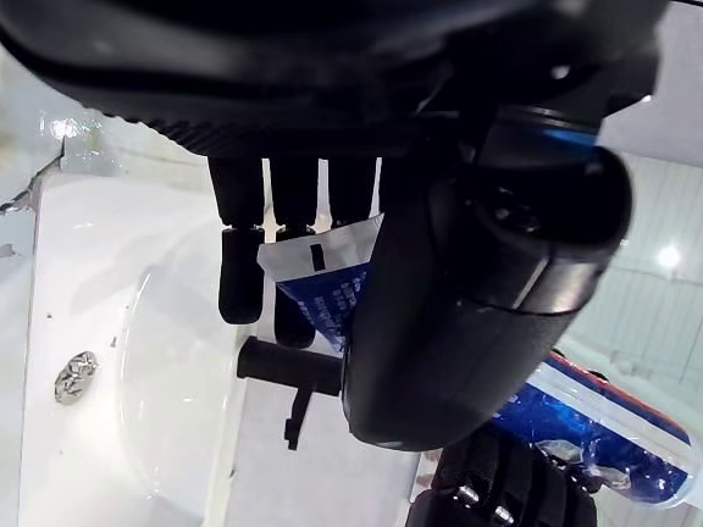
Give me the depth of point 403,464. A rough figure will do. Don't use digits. Twenty-four inches.
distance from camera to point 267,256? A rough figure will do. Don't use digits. Five inches.
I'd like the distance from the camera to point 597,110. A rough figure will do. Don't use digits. Two inches.
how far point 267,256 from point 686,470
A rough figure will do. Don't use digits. Six inches.
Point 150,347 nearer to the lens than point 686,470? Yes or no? No.
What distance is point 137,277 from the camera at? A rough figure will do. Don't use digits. Eighteen inches.
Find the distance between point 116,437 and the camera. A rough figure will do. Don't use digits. Nineteen inches.
